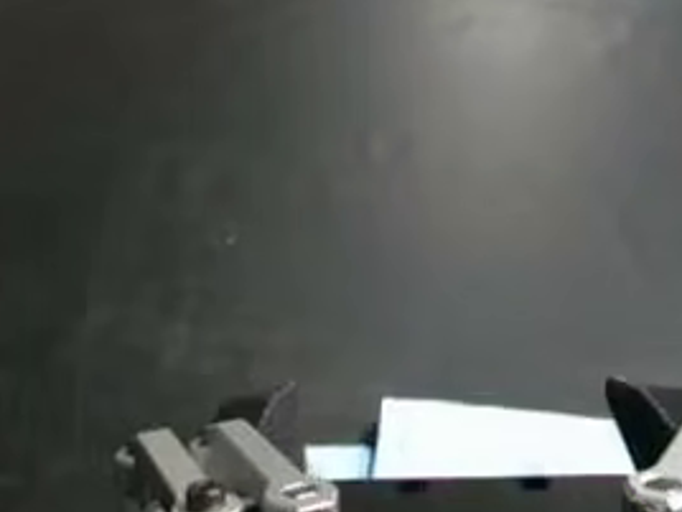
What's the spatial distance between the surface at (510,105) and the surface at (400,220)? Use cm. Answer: Around 12 centimeters.
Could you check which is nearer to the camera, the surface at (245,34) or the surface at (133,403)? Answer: the surface at (133,403)
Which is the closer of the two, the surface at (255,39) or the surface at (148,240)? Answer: The surface at (148,240) is in front.
